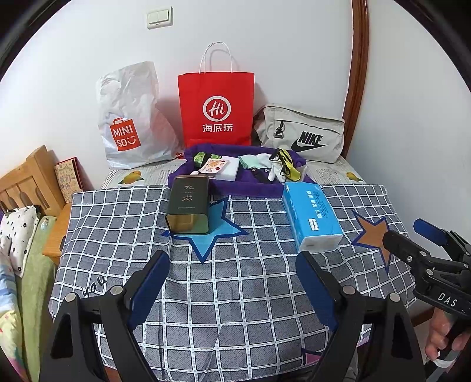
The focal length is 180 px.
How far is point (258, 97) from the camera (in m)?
0.60
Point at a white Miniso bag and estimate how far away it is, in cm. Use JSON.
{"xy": [129, 117], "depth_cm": 39.2}
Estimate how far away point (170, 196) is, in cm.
34.5
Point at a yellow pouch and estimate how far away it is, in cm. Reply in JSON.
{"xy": [287, 164], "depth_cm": 44.4}
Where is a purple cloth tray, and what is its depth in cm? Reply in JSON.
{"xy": [235, 187], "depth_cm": 42.4}
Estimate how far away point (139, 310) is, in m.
0.06
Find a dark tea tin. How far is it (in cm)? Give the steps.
Position in the image: (188, 204)
Edges: (168, 203), (209, 204)
Size in pixels = √((209 - 168)² + (204 - 203)²) = 41 px
True size ≈ 7.9 cm
Depth = focal length × true size / size in pixels = 180 × 7.9 / 41 = 34.7 cm
